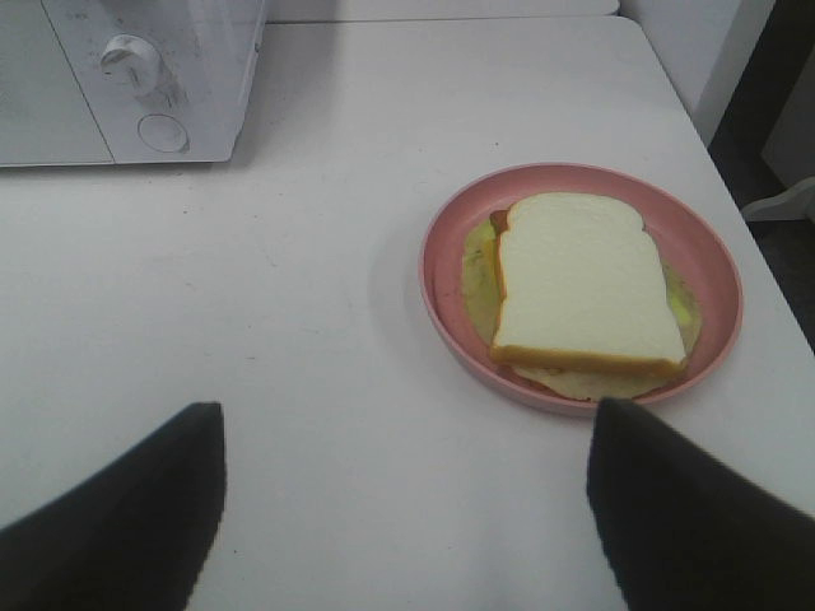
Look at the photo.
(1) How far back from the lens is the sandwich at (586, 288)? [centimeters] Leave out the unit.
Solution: 38.3
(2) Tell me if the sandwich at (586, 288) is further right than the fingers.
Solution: Yes.
